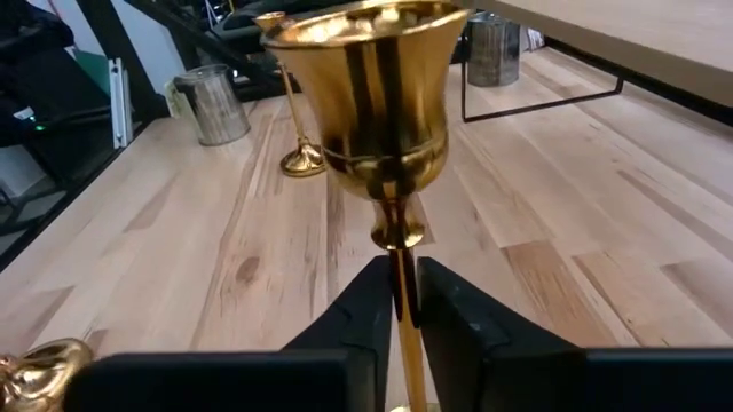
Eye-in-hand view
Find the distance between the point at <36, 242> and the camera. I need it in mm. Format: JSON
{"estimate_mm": 393}

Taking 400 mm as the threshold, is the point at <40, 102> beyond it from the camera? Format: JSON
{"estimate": true}

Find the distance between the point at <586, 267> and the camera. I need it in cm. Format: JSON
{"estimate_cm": 25.8}

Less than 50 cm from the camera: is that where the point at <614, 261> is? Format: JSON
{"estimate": true}

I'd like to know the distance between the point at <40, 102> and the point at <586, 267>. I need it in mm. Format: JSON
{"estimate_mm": 951}

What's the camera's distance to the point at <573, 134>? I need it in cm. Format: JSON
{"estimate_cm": 40.7}

